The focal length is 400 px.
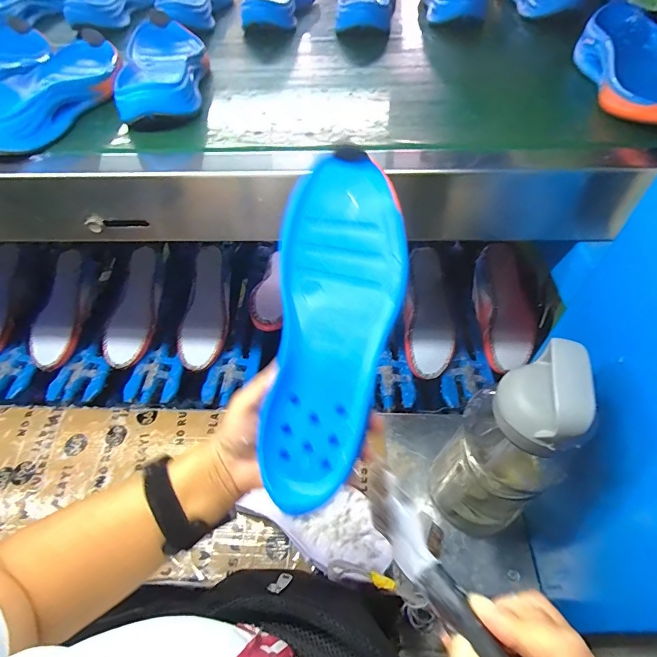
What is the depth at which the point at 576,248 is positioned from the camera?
421 millimetres

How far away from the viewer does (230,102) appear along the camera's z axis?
476 mm

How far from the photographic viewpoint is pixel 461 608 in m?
0.18

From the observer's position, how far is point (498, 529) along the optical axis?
0.52 m

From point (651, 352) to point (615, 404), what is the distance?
0.205ft

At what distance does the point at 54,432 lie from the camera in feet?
2.07

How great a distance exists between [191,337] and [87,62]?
1.441 ft

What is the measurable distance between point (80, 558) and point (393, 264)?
0.32 meters

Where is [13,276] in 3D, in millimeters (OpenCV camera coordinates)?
(-636, -105, 799)

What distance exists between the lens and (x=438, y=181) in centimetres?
55.8

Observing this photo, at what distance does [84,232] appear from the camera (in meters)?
0.43

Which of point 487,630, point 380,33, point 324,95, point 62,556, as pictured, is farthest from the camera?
point 380,33

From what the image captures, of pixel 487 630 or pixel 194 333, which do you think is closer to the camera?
pixel 487 630

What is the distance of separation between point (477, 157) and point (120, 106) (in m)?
0.37

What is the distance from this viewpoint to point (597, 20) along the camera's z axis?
19.28 inches

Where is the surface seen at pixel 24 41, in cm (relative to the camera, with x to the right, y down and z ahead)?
(-43.8, -41.3, 57.0)

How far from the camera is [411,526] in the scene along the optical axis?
8.23 inches

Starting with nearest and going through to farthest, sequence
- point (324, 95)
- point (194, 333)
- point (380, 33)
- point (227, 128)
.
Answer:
point (227, 128)
point (324, 95)
point (380, 33)
point (194, 333)

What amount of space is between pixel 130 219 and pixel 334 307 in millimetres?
254

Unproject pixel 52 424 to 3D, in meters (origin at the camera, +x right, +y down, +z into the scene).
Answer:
(-0.444, 0.155, 0.638)

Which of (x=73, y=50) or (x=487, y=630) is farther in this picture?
(x=73, y=50)

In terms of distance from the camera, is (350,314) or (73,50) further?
(73,50)

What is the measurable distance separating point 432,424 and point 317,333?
383mm
